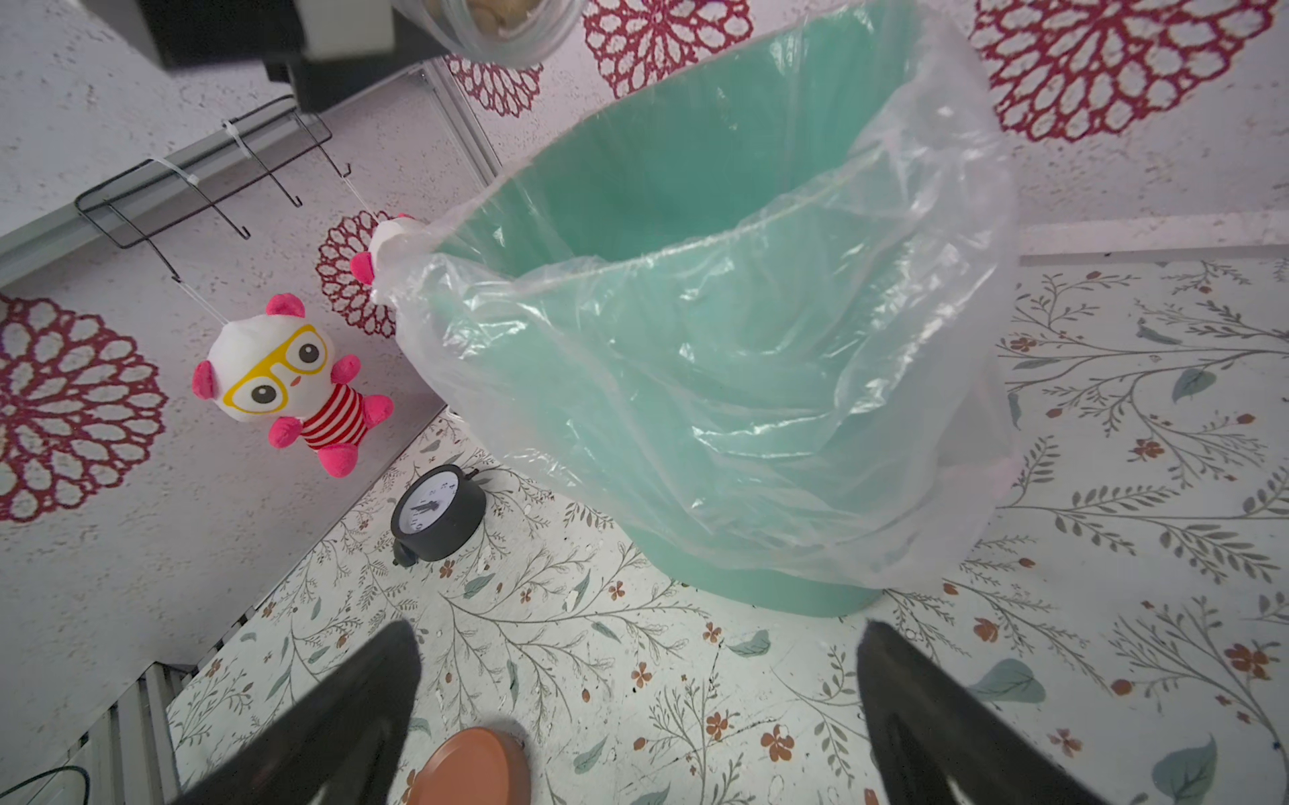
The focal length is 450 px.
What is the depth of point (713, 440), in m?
0.150
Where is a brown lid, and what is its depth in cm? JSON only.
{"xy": [476, 769], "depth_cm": 29.0}
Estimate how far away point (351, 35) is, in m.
0.096
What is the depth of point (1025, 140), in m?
0.401
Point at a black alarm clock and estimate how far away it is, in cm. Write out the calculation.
Position in the image: (440, 507)
Edges: (390, 523), (486, 503)
Apparent span = √((486 − 390)² + (523 − 503)²) = 98 px
Physical span ≈ 9.9 cm
Depth = focal length × physical span / apparent span = 450 × 9.9 / 98 = 45.5 cm
